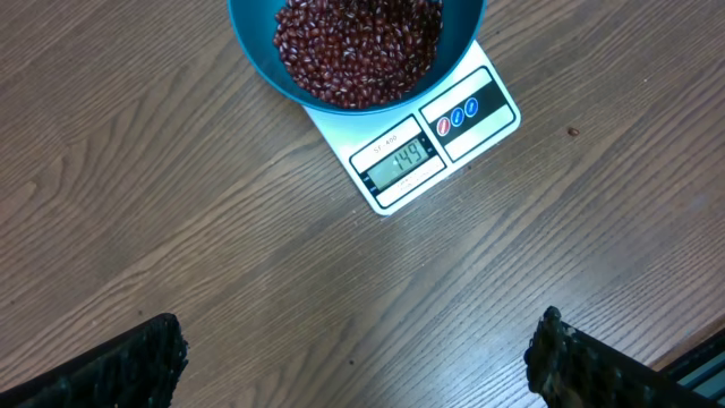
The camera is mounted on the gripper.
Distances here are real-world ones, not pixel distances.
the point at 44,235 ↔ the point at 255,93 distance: 0.25 m.
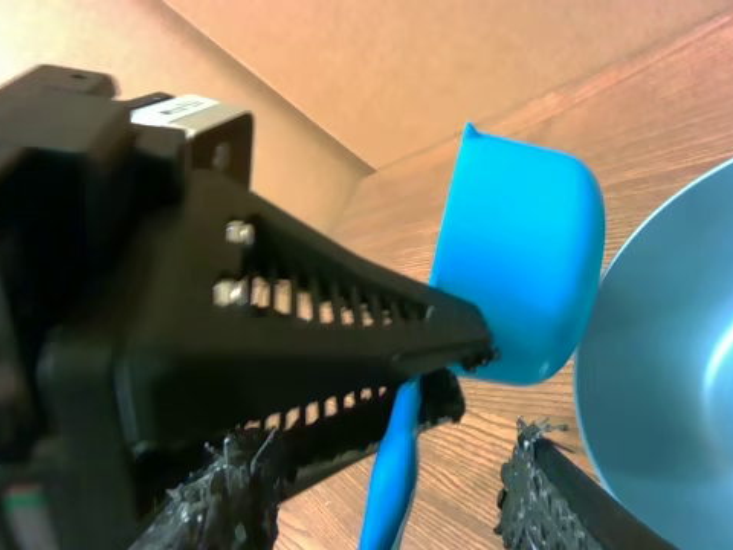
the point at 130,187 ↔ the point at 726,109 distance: 0.40 m.
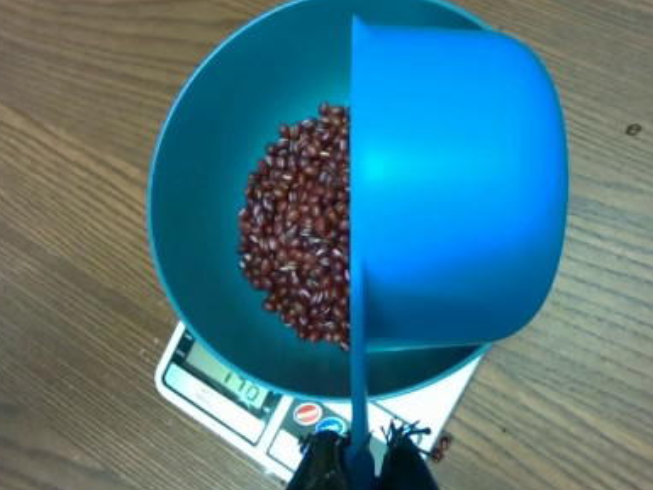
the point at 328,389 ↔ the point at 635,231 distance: 0.19 m.
